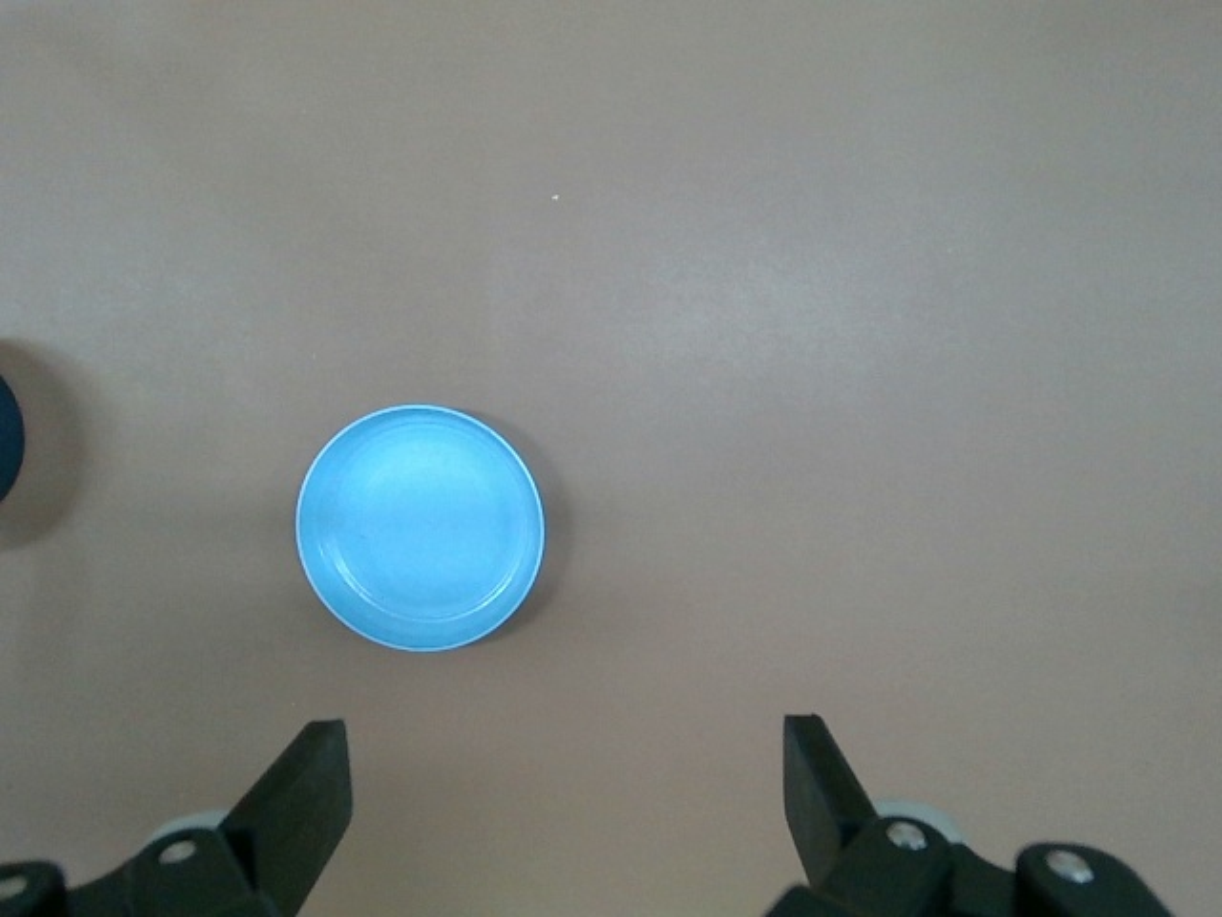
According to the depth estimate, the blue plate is 598 millimetres from the camera.
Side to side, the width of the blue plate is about 196 millimetres.
